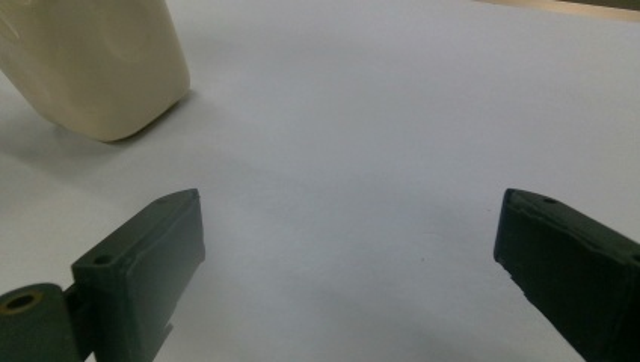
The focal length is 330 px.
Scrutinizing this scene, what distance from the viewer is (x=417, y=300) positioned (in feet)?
0.433

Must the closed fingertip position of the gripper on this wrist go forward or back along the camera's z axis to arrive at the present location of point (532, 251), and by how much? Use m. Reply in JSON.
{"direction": "back", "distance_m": 0.034}

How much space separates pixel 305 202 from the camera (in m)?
0.168

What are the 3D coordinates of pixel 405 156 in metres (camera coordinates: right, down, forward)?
(0.049, -0.014, 0.188)

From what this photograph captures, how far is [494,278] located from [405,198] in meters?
0.053

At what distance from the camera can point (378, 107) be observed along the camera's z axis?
0.722 ft

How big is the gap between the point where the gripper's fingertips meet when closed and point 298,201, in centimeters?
6.0

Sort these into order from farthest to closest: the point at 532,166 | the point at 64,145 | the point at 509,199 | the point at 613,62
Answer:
the point at 613,62, the point at 64,145, the point at 532,166, the point at 509,199

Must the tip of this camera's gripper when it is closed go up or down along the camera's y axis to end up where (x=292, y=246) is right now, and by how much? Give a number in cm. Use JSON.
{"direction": "down", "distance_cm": 2.4}

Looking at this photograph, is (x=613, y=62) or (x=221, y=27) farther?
(x=221, y=27)

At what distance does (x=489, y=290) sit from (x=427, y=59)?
19.1 centimetres

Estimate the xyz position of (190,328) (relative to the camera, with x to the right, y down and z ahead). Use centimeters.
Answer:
(-5.1, 5.8, 12.8)

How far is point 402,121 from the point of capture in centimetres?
20.9

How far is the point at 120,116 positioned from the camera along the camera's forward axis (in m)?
0.190

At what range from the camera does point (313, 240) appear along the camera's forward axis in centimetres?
15.3

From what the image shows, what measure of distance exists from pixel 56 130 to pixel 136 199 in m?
0.100

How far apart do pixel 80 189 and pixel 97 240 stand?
0.137ft

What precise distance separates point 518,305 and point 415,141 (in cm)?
10.2

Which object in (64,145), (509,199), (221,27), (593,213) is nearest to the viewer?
(509,199)

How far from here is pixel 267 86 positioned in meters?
0.243

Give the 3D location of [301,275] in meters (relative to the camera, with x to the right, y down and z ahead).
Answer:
(-0.008, 0.041, 0.142)

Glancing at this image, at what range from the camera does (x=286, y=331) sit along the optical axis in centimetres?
12.6

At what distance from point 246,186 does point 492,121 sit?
156 millimetres

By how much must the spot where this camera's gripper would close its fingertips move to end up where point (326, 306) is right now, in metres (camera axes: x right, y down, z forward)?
(-0.006, 0.044, 0.020)

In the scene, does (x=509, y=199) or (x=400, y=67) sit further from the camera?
(x=400, y=67)

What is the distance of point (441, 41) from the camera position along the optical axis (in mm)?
280

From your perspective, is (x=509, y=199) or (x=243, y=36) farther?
(x=243, y=36)
